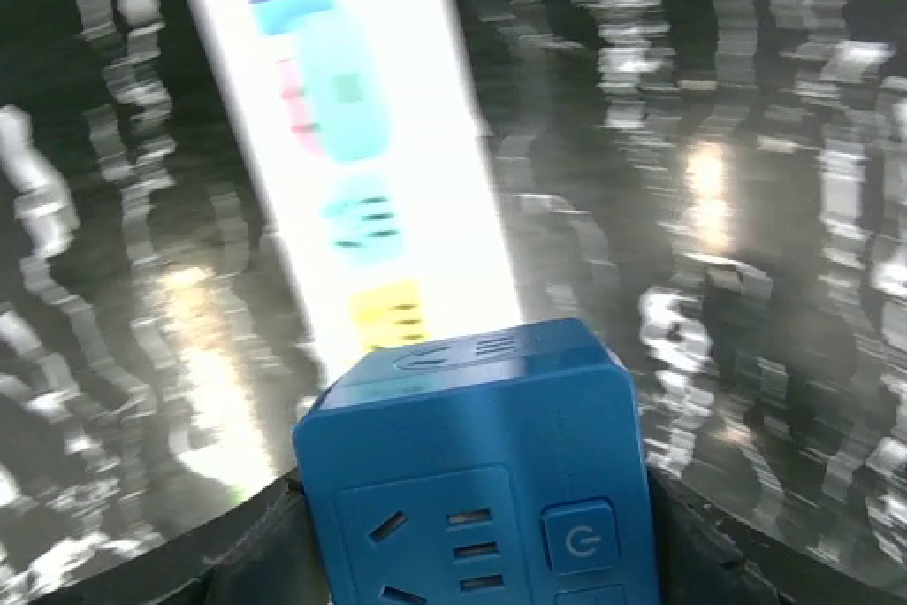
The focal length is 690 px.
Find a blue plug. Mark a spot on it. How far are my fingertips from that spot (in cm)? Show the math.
Where the fingertips would meet: pixel (495, 483), depth ≈ 14.9 cm
Blue plug: pixel (472, 467), depth ≈ 11.7 cm
Forward = object depth − fingertip depth = 11.7 − 14.9 = -3.2 cm
Right of the fingertips ≈ -0.3 cm
Down from the fingertips ≈ -0.7 cm
Distance = √(forward² + right² + down²) = √((-3.2)² + (-0.3)² + (-0.7)²) = 3.3 cm
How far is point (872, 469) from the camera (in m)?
0.39
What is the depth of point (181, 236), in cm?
27.2
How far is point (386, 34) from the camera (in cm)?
24.0
